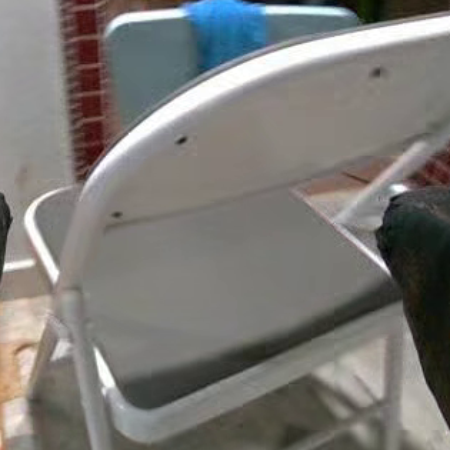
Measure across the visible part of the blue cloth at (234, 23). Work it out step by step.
Real size ≈ 9.9 cm
Opposite edges: (196, 37), (262, 14)
Size in the image = √((262 - 196)² + (37 - 14)²) = 70 px
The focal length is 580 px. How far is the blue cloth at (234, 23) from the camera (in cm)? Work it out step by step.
Distance from the camera = focal length · real size / size in the image = 580 · 9.9 / 70 = 82.0 cm
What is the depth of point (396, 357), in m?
0.78
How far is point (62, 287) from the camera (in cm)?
52.3
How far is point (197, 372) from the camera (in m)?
0.58
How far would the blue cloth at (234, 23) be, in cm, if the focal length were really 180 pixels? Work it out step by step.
Distance from the camera = focal length · real size / size in the image = 180 · 9.9 / 70 = 25.5 cm
